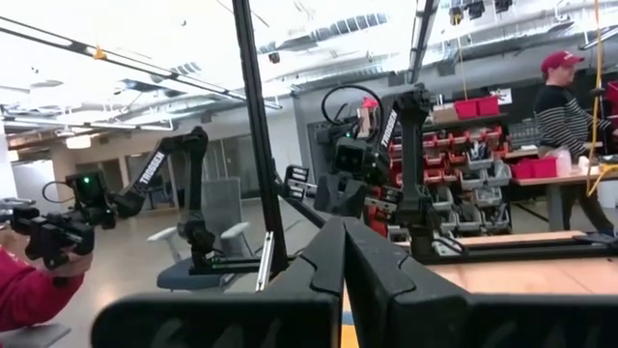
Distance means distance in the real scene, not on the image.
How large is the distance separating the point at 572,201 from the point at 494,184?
740 mm

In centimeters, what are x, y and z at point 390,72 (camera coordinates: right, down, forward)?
(116.6, -152.2, 455.6)

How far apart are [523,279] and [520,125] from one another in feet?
13.82

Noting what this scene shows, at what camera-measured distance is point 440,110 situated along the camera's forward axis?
218.7 cm

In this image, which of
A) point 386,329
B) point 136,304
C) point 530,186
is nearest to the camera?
point 136,304

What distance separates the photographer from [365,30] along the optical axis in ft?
12.90

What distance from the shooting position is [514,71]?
432.0 centimetres

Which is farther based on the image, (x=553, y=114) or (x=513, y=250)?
(x=553, y=114)

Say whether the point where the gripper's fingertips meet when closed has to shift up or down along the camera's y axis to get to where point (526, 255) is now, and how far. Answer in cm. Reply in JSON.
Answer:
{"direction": "down", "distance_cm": 14.9}

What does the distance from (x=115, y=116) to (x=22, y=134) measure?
135.0 cm

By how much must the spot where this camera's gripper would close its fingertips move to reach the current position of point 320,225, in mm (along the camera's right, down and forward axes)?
(12, 101, 654)

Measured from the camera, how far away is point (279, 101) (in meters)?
4.78

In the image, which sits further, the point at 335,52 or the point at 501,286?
the point at 335,52

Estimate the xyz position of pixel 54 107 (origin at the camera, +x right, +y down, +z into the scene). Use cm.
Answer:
(-377.0, -100.9, 455.4)

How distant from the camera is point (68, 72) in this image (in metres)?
3.95

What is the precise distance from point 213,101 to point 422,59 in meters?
3.08

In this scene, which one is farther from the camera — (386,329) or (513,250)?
(513,250)

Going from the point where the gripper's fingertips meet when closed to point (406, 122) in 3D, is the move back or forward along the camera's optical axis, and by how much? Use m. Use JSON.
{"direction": "forward", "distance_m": 0.621}

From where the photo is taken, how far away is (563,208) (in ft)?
7.22

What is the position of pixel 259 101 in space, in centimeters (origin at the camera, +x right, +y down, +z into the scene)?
(-12.9, -18.9, 78.4)

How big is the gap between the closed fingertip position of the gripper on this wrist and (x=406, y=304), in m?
0.06

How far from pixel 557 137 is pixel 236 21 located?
2.40 m

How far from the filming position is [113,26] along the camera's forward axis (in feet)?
9.94

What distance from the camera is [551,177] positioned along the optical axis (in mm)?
1983

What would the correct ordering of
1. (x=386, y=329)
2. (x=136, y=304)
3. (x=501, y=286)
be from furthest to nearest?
1. (x=501, y=286)
2. (x=386, y=329)
3. (x=136, y=304)

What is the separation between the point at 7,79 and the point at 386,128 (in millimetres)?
5222

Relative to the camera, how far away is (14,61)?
356.5cm
